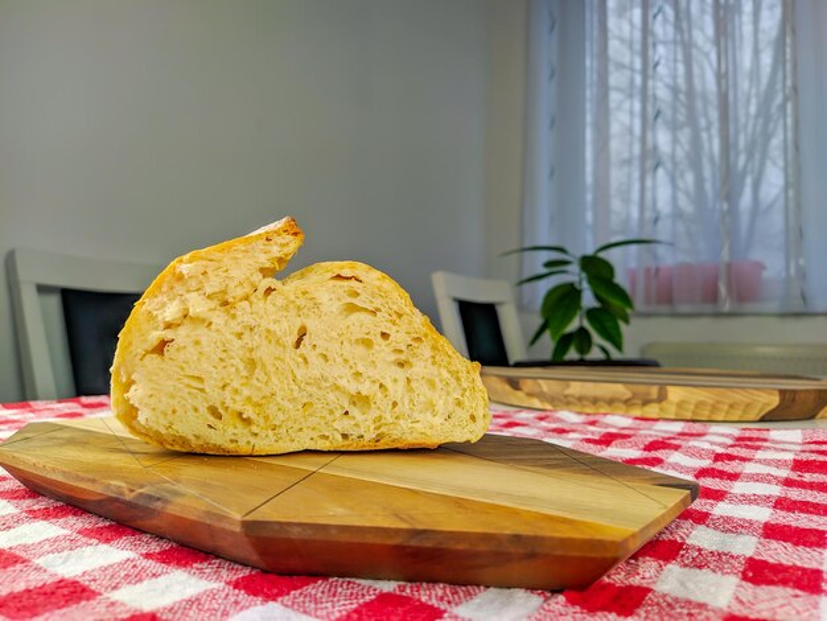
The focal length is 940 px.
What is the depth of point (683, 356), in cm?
264.0
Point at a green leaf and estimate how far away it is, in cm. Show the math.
Location: (539, 249)
Endpoints: (500, 255), (574, 255)
Apparent span = 574 - 500 = 74 px
Actual span ≈ 19.6 cm
Depth = focal length × actual span / apparent span = 940 × 19.6 / 74 = 249.0 cm
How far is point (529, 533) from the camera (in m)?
0.879
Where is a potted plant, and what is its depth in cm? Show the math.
Location: (576, 303)
Endpoints: (563, 246), (605, 360)
Apparent span = √((605 - 563)² + (360 - 246)²) = 121 px
Actual span ≈ 31.7 cm
Depth = focal length × actual span / apparent span = 940 × 31.7 / 121 = 246.3 cm
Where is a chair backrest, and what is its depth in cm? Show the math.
Location: (70, 317)
Endpoints: (45, 398), (87, 258)
Apparent span = √((87 - 45)² + (398 - 258)²) = 146 px
Actual span ≈ 27.6 cm
Depth = focal length × actual span / apparent span = 940 × 27.6 / 146 = 177.7 cm
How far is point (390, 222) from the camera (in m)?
2.698
